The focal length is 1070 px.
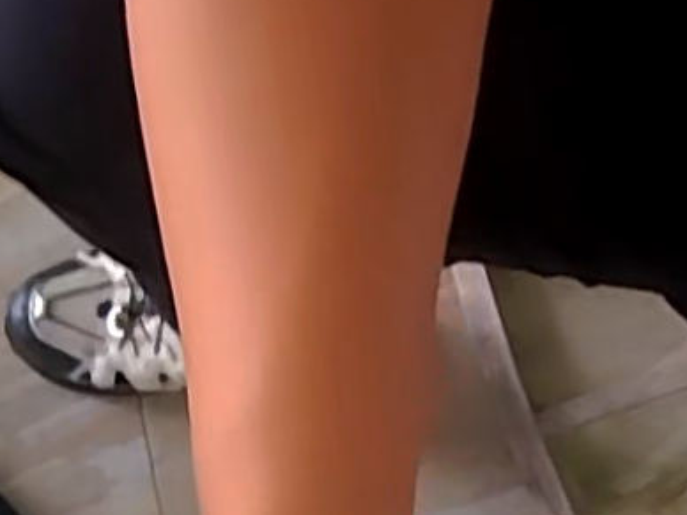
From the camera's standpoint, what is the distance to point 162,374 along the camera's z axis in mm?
711

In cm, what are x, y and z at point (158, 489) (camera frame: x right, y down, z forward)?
(-13.0, 16.3, 73.2)

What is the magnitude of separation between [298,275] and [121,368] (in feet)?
1.656

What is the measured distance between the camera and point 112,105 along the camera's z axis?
0.322m

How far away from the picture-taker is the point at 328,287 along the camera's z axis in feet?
0.761

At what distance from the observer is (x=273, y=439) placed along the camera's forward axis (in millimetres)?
226

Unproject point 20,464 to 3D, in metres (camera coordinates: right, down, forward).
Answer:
(-0.226, 0.145, 0.718)

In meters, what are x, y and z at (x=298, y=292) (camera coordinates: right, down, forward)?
(-0.010, 0.008, 0.230)

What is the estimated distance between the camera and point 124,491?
28.60 inches

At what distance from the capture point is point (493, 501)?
0.761 m

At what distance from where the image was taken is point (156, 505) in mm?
727

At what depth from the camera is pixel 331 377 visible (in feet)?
0.759

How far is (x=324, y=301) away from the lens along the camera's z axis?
0.760 feet
